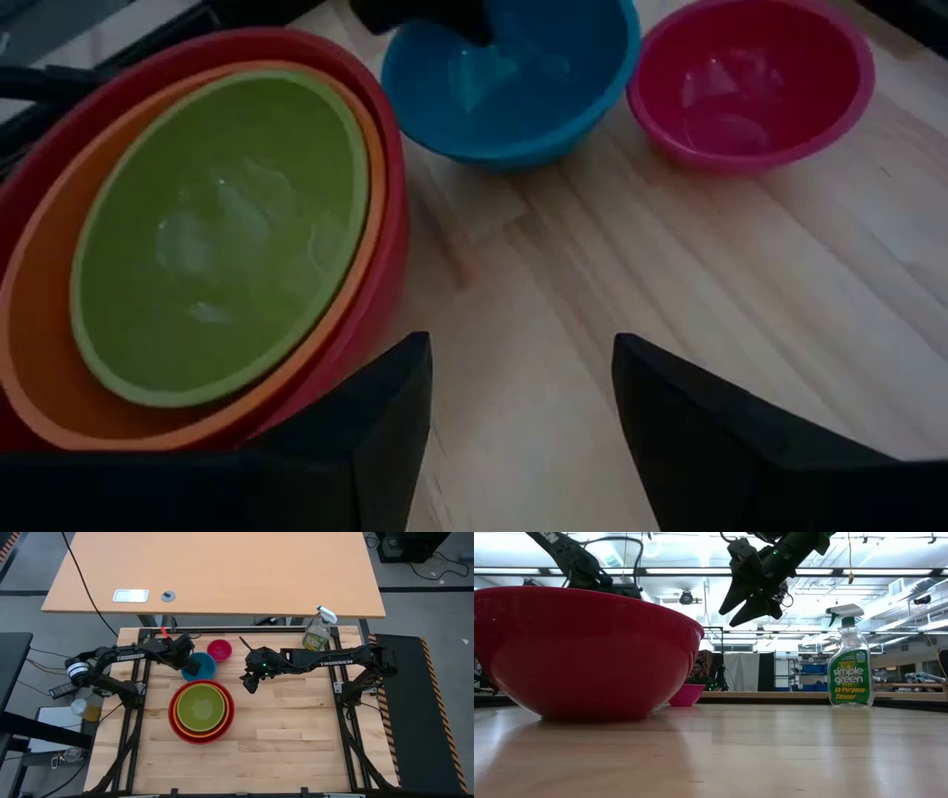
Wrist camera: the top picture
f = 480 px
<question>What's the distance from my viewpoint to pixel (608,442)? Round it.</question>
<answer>About 25 centimeters.</answer>
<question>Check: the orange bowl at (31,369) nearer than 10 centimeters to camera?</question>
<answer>No.</answer>
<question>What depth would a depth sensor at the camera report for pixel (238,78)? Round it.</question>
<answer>Estimated at 27 centimeters.</answer>
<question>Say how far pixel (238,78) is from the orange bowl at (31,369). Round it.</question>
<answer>Around 18 centimeters, point to point.</answer>
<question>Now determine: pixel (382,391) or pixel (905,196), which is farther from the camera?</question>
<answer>My answer is pixel (905,196).</answer>
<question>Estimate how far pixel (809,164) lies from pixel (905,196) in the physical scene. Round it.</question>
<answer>Roughly 5 centimeters.</answer>
